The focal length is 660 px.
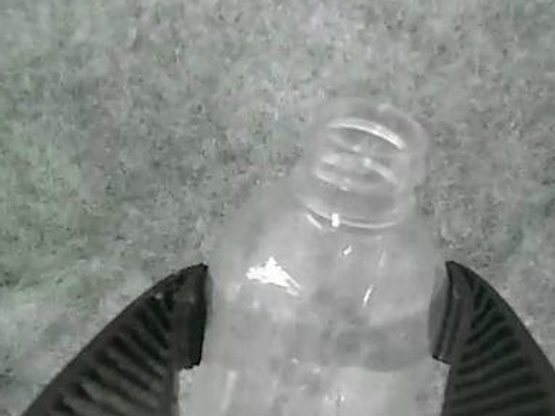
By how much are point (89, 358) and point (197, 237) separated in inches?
2.63

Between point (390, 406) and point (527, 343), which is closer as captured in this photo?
point (527, 343)

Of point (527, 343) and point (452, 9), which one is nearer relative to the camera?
point (527, 343)

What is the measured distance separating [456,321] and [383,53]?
0.067m

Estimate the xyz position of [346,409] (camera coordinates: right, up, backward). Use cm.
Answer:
(1.6, -4.6, -15.2)

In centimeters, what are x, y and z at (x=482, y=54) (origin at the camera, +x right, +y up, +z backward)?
(4.8, 3.6, -15.3)

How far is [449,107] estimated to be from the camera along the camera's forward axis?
156mm

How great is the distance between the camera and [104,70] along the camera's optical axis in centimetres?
15.7

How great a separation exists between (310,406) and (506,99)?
0.277ft

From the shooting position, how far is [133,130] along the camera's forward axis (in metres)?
0.160

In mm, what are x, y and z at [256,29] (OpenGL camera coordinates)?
(-5, 42, -154)

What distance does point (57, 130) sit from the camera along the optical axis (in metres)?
0.161

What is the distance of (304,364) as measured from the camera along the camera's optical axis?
147mm

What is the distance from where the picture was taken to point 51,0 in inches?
6.09

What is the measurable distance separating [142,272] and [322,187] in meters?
0.051

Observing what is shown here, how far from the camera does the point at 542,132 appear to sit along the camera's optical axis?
0.510 ft

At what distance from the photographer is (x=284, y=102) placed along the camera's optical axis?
6.19 inches

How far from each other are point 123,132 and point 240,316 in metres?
0.053

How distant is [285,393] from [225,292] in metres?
0.026

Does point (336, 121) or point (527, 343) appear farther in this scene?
point (336, 121)

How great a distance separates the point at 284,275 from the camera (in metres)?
0.145
